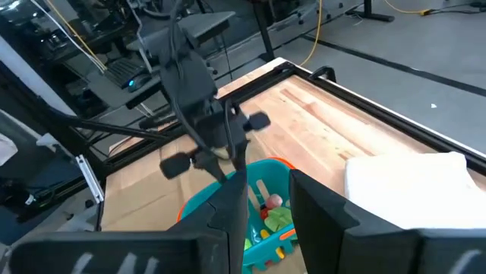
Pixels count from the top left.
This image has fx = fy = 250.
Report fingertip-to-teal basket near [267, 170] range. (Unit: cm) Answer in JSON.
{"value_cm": 38.5}
